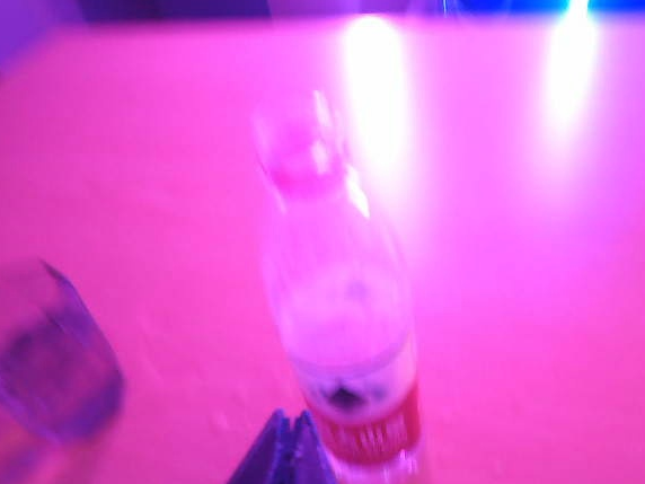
Q: is the spot at 370,111 more distant from the lens than the spot at 641,328
Return JSON.
A: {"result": true}
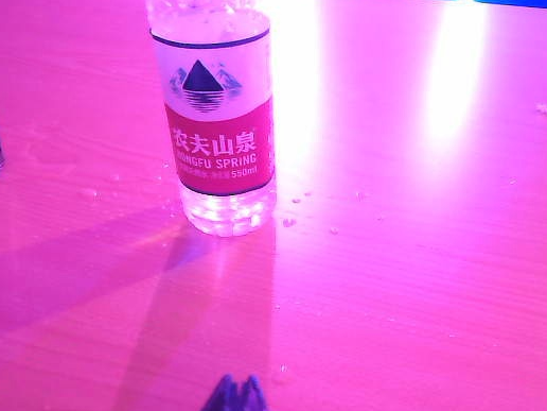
Q: is the spot at 297,329 more distant from the lens than the spot at 156,151
Return JSON.
A: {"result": false}
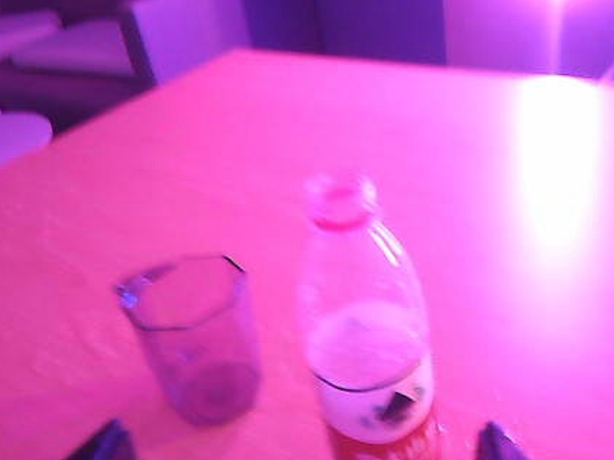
Q: is the spot at 549,381 more distant from the lens than the spot at 419,426
Return JSON.
A: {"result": true}
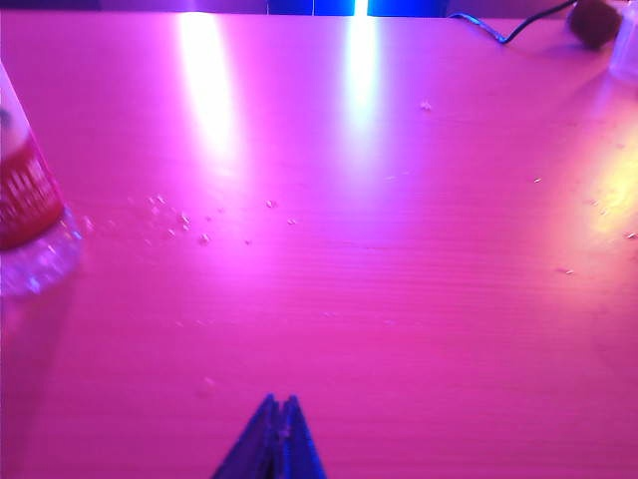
Q: is the spot at 517,72 more distant from the lens than the spot at 357,277
Return JSON.
A: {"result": true}
